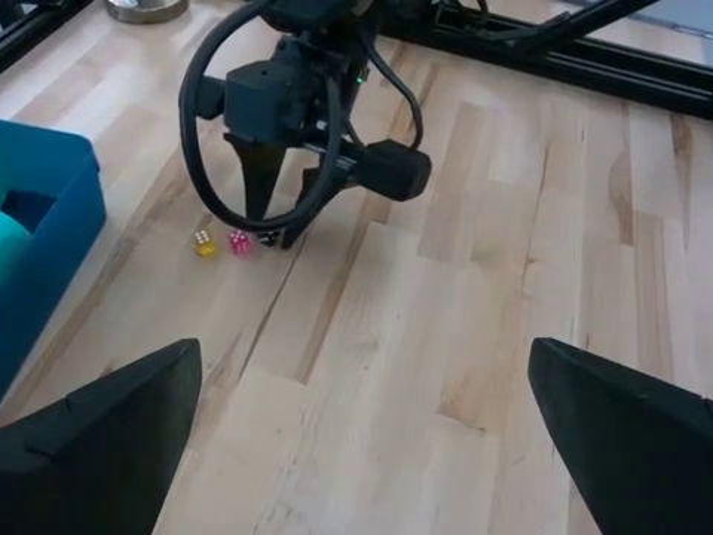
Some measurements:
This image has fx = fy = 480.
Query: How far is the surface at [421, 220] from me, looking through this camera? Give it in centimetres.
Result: 41.7
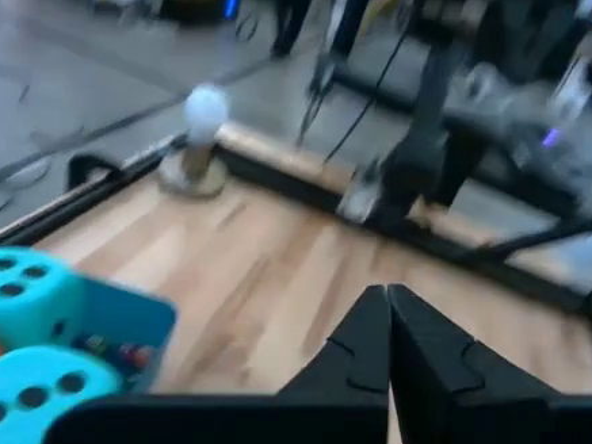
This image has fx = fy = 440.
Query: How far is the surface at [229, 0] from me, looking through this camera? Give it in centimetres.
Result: 444.3
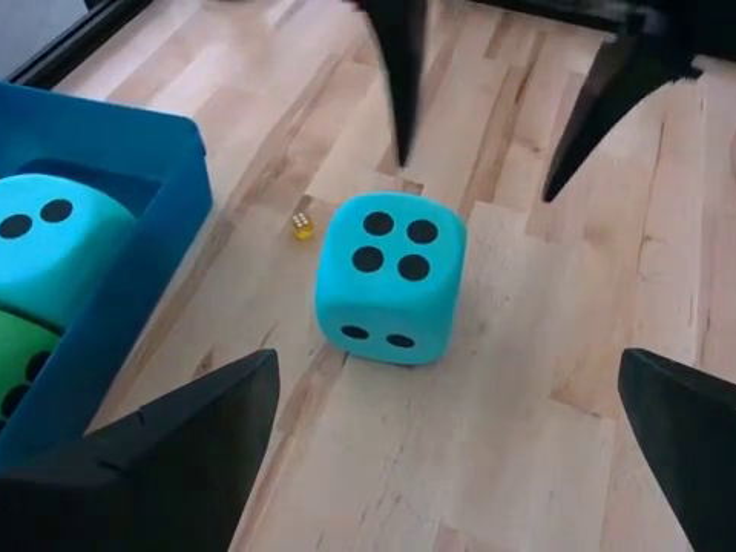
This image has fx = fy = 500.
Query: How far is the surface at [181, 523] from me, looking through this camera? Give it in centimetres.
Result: 7.2
